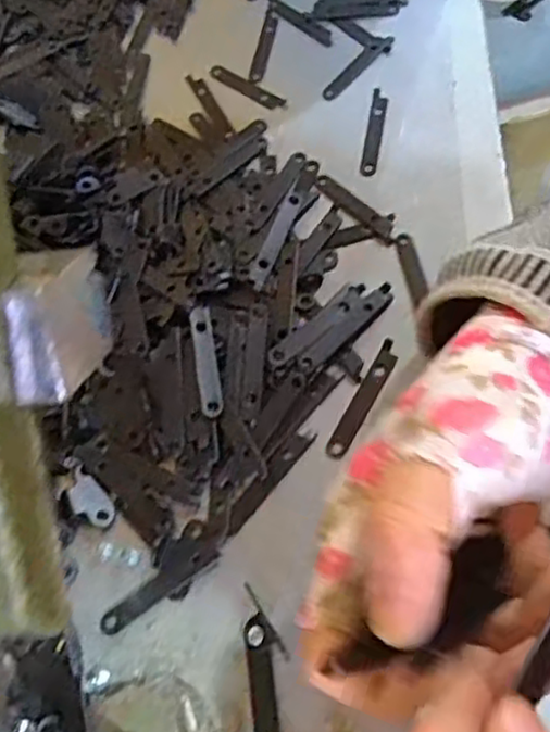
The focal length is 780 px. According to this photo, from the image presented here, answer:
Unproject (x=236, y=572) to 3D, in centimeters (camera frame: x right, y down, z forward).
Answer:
(-1.3, 7.6, 31.5)

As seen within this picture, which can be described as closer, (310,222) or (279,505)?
(279,505)

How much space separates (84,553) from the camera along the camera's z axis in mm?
328

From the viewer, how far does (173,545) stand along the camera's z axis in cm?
32.2

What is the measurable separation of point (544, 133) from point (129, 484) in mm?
666

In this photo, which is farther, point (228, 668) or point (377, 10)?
point (377, 10)

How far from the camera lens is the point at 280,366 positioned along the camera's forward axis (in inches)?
13.07

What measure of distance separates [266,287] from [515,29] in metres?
0.533

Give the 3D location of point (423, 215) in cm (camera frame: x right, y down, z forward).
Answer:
(7.0, -7.1, 35.5)

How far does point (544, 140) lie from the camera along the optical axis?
814 millimetres

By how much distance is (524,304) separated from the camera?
0.244 m

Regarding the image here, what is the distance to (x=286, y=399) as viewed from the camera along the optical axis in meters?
0.330

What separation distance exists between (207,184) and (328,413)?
136 millimetres

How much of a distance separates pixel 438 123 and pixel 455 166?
0.100ft

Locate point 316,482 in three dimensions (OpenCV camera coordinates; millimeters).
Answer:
(18, 45, 321)

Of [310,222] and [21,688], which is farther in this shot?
[310,222]

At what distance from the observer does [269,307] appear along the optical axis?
0.344 metres

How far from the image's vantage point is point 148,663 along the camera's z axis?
0.309 m

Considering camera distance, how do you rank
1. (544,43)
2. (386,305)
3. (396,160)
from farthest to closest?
(544,43), (396,160), (386,305)

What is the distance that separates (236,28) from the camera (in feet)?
1.420

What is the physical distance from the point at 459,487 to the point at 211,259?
0.626 ft

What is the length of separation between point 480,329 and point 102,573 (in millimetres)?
176

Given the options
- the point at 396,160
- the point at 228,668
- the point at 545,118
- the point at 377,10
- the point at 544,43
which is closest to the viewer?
the point at 228,668
